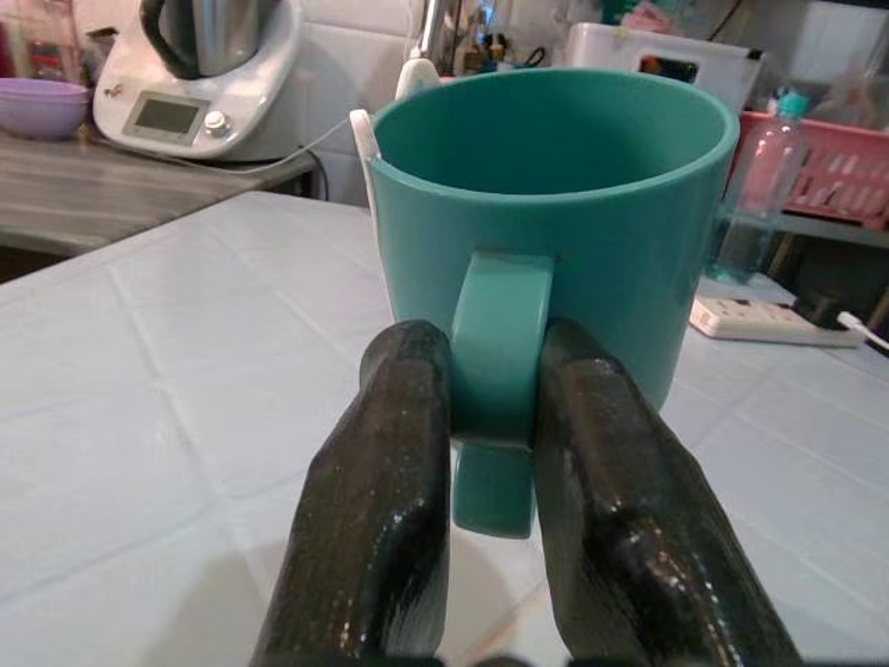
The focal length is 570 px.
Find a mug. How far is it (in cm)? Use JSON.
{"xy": [606, 209], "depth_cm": 9.7}
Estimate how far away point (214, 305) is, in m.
0.417
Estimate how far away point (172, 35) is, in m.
0.837
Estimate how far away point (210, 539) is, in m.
0.220
